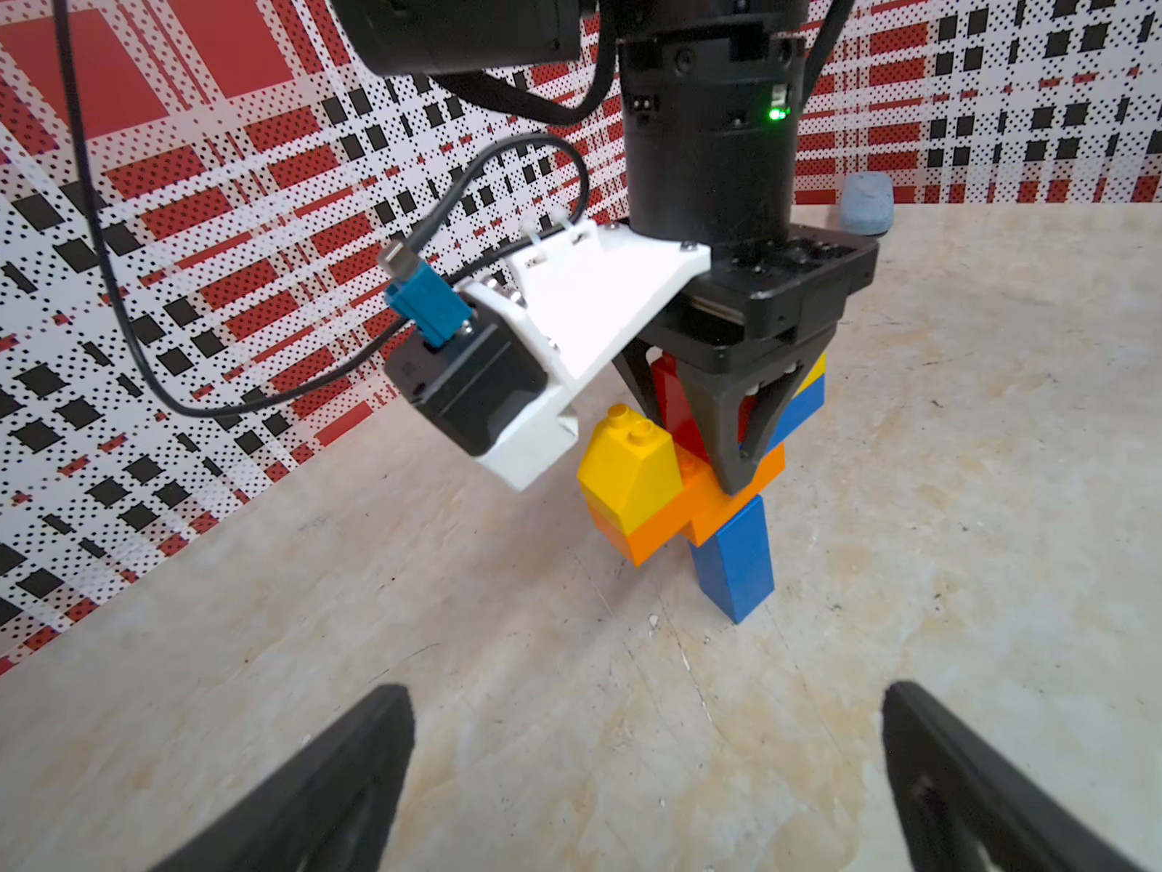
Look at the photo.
Operator: Jaw opening for the yellow brick @ (631, 479)?
Options: 2.2 inches | 4.5 inches | 3.1 inches | 1.5 inches
Robot: 1.5 inches
Operator: What depth would a depth sensor at the camera report for the yellow brick @ (631, 479)?
Options: 7.2 inches | 26.5 inches | 13.8 inches | 50.8 inches
Robot: 7.2 inches
